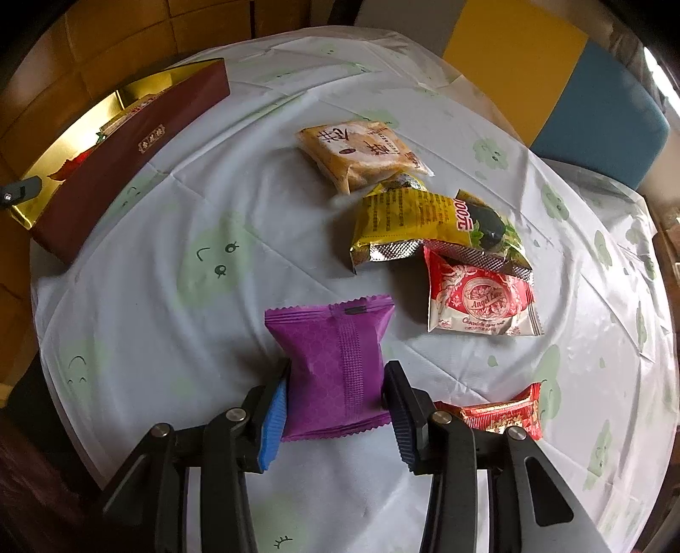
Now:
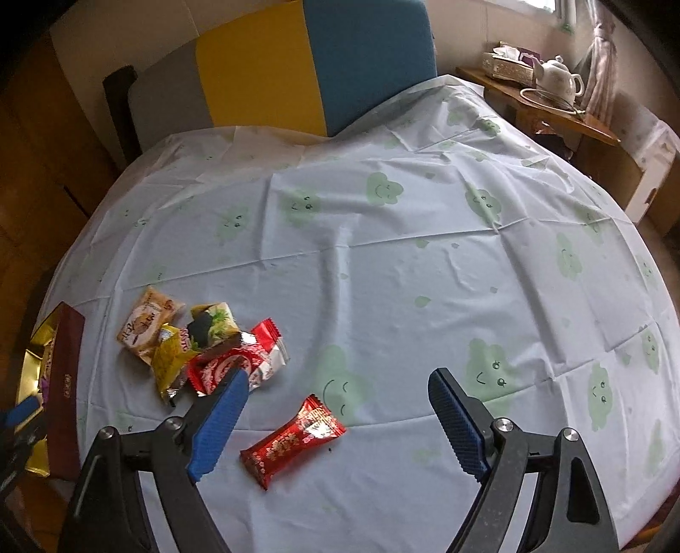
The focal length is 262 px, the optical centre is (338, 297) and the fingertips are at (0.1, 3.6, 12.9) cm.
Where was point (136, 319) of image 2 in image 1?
[354, 133]
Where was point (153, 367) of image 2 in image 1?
[365, 202]
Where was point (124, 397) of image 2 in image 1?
[252, 202]
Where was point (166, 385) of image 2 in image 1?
[375, 241]
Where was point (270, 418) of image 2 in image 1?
[486, 380]
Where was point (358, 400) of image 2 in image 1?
[551, 414]
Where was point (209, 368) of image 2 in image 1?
[463, 271]
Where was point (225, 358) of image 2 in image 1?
[486, 277]
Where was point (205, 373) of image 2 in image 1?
[456, 272]
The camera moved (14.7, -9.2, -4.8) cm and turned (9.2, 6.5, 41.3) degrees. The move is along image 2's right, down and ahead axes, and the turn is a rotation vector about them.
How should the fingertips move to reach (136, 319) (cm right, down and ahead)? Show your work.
Same point in image 1: (354, 133)
Lens distortion: too large to triangulate
Estimated depth ≈ 22.9 cm
Right of the camera ≈ -22.7 cm
Down from the camera ≈ 2.4 cm
Offset = (right, down, depth) - fingertips = (-22.7, 2.4, 22.9) - (0.1, 3.6, 12.9) = (-22.8, -1.2, 10.0) cm
Between the fingers? no
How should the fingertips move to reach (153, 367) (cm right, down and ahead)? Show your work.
Same point in image 1: (365, 202)
Lens distortion: too large to triangulate
Estimated depth ≈ 19.9 cm
Right of the camera ≈ -17.7 cm
Down from the camera ≈ 6.7 cm
Offset = (right, down, depth) - fingertips = (-17.7, 6.7, 19.9) - (0.1, 3.6, 12.9) = (-17.8, 3.1, 7.0) cm
Between the fingers? no
